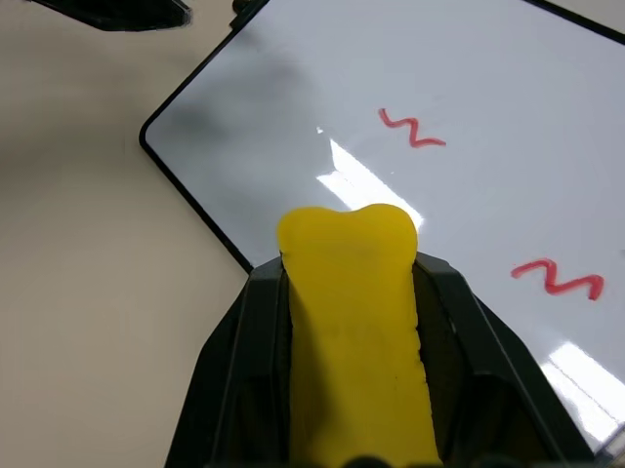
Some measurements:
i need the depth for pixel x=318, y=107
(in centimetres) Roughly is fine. The depth is 21cm.
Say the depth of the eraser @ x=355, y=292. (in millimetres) Somewhere near 85mm.
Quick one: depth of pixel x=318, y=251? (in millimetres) It's 89mm away.
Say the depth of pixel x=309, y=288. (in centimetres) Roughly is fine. Pixel x=309, y=288 sits about 9cm away.
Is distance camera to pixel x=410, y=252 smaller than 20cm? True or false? true
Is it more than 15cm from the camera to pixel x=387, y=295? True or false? false
